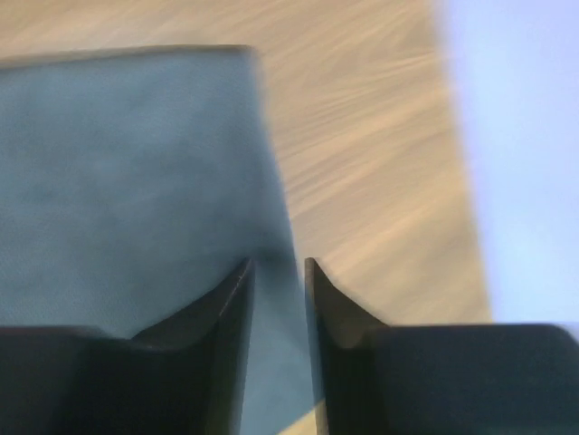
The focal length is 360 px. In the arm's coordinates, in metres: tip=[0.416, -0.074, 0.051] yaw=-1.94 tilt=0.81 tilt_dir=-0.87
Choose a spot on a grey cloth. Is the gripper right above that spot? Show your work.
Grey cloth: pixel (141, 186)
Going straight down, the gripper lands at: (247, 246)
Error right in the picture ≈ -0.048 m
Error up in the picture ≈ 0.033 m
Picture right, in the arm's axes = (cos(yaw), sin(yaw)) = (cos(-1.94), sin(-1.94)) = (-0.361, -0.933)
Picture up, in the arm's axes = (-sin(yaw), cos(yaw)) = (0.933, -0.361)
Move = error right * picture right + error up * picture up = -0.048 * (-0.361, -0.933) + 0.033 * (0.933, -0.361) = (0.048, 0.033) m
Target = tip + move = (0.416, -0.074) + (0.048, 0.033) = (0.464, -0.041) m
Length of the move = sqrt(0.048^2 + 0.033^2) = 0.058 m
Lined up (within 0.02 m)? 0.058 >= 0.02, so no
